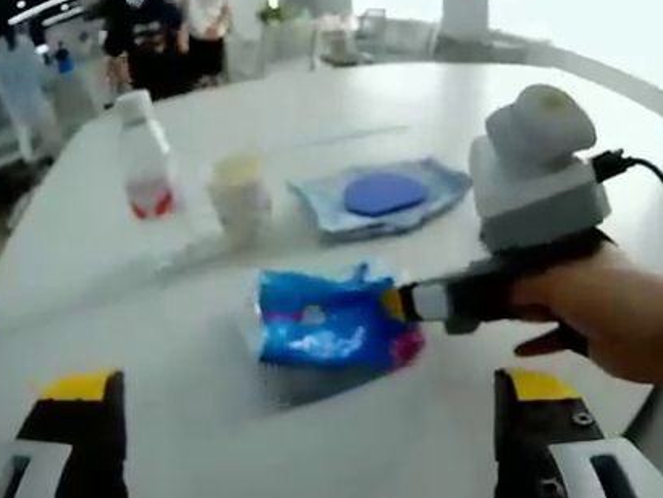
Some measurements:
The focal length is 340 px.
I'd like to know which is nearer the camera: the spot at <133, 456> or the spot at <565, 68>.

Closer: the spot at <133, 456>

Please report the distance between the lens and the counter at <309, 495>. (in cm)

It's 16.8 cm away.

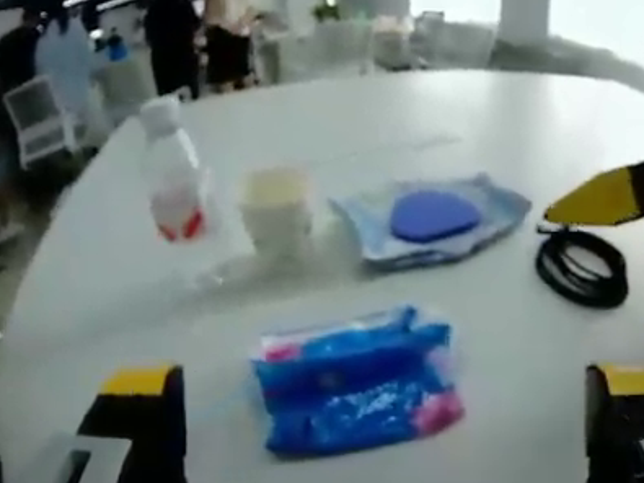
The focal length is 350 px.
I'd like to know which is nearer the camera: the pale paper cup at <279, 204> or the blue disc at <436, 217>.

Closer: the pale paper cup

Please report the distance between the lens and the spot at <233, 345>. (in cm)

It's 26.8 cm away.

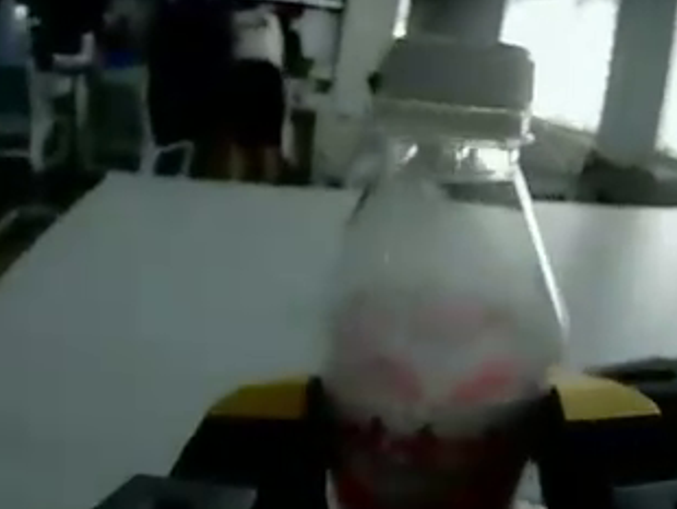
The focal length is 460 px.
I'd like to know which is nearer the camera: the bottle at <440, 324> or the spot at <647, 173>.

Closer: the bottle at <440, 324>

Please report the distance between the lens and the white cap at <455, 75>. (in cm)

It's 8.2 cm away.

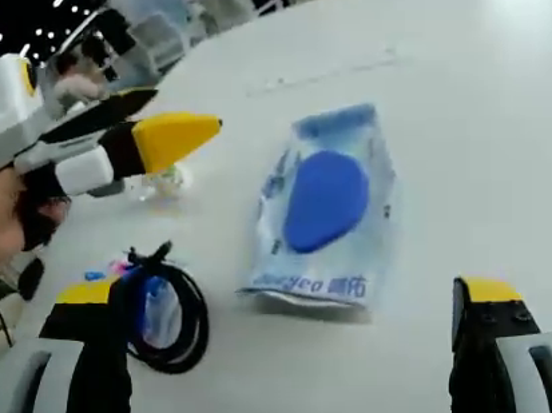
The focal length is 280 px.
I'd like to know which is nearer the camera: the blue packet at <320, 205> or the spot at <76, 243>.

Closer: the blue packet at <320, 205>

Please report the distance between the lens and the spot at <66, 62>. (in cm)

It's 174.3 cm away.

